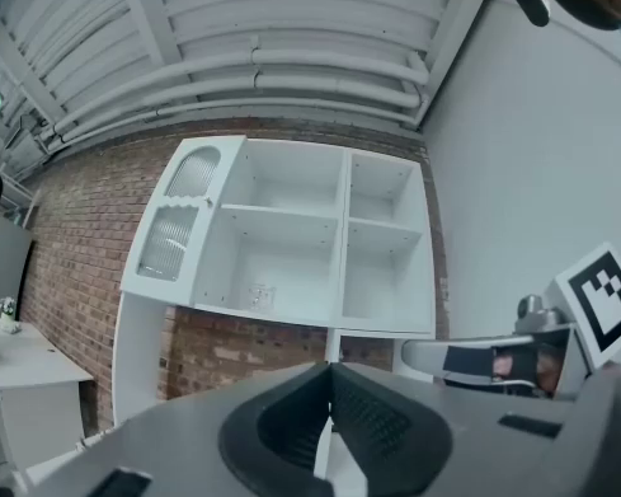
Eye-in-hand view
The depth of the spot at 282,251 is 31.7 in.
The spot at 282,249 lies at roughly 31.8 in from the camera.
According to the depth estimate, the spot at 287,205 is 34.9 in from the camera.
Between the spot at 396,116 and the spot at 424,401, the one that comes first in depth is the spot at 424,401.
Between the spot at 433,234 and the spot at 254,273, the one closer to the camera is the spot at 254,273.
